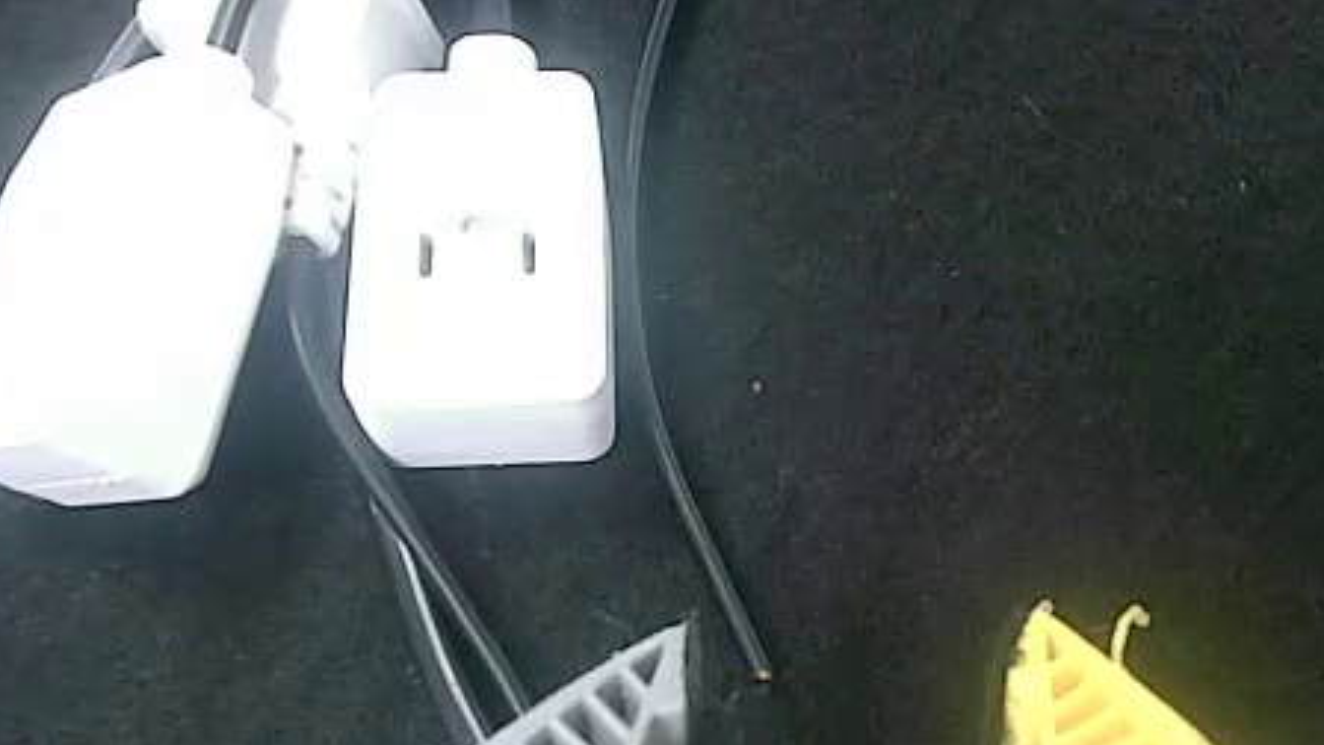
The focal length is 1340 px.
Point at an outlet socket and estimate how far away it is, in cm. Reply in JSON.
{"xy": [480, 261], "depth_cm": 16.3}
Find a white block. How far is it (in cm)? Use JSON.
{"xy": [113, 288], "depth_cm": 15.3}
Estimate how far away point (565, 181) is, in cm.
16.8
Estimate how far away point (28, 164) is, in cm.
16.5
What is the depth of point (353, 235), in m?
0.172
